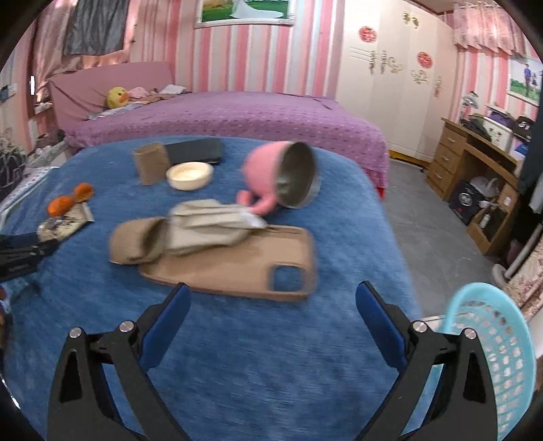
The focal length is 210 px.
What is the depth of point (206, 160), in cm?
31.4
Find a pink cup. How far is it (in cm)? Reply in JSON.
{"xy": [291, 179], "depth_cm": 27.3}
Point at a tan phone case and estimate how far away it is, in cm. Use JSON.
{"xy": [240, 270], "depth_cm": 17.0}
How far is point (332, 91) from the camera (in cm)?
206.6
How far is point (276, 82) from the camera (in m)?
2.299
